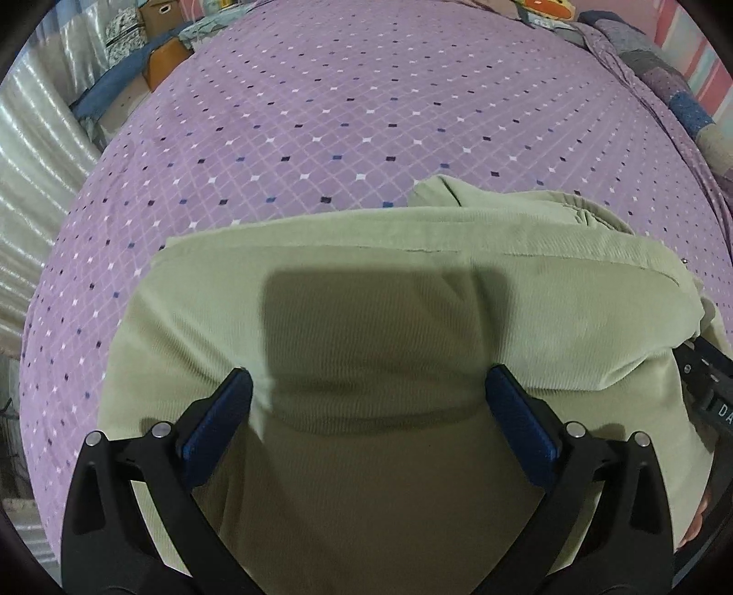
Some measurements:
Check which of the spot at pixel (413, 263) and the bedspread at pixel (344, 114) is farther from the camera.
The bedspread at pixel (344, 114)
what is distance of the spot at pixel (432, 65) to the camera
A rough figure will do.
~29 cm
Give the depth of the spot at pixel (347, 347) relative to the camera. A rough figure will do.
~11 cm
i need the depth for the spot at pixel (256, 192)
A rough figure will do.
~21 cm
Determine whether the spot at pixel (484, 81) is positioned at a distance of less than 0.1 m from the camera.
Nope
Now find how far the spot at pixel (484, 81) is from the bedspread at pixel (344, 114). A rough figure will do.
~22 cm
